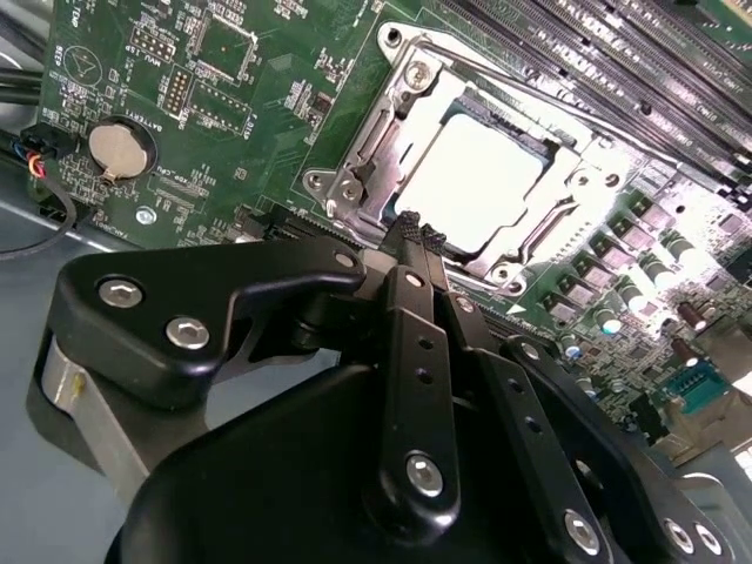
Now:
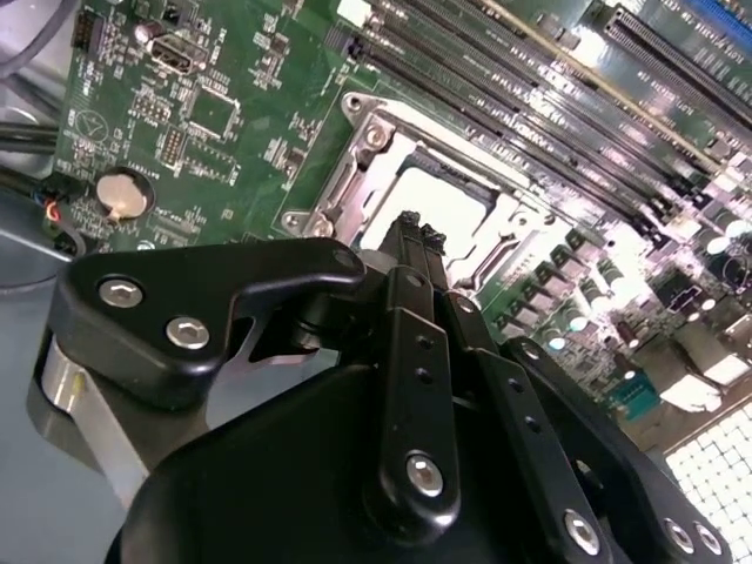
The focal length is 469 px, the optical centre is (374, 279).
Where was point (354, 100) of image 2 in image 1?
[392, 33]
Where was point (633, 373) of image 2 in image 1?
[696, 360]
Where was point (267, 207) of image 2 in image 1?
[286, 165]
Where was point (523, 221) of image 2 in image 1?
[583, 181]
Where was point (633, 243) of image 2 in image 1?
[706, 209]
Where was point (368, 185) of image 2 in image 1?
[406, 136]
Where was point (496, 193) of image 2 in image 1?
[555, 146]
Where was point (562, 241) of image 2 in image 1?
[623, 206]
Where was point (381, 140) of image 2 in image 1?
[424, 80]
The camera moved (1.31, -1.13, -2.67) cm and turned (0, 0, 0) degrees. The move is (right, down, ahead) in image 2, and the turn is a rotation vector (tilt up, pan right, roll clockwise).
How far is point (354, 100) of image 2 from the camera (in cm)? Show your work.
Match in image 1: (392, 33)
Lens distortion: small
With the camera's turn undone = (392, 33) rotated by (0, 0, 0) degrees = (392, 33)
Disparity in y = 33 - 100 = -67 px
Pixels from centre = 33 - 279 = -246 px
Depth = (focal length * move down - pixels from centre * move ahead) / disparity = (469 * (-1.13) - (-246) * (-2.67)) / (-67) = (-529.97 - 656.82) / (-67) = -1186.79 / (-67) = 17.7 cm
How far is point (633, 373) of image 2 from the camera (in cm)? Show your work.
Match in image 1: (696, 360)
Lens distortion: small
With the camera's turn undone = (696, 360) rotated by (0, 0, 0) degrees = (696, 360)
Disparity in x = 696 - 633 = 63 px
Pixels from centre = 696 - 374 = 322 px
Depth = (focal length * move right - pixels from centre * move ahead) / disparity = (469 * 1.31 - 322 * (-2.67)) / 63 = (614.39 - (-859.74)) / 63 = 1474.13 / 63 = 23.4 cm
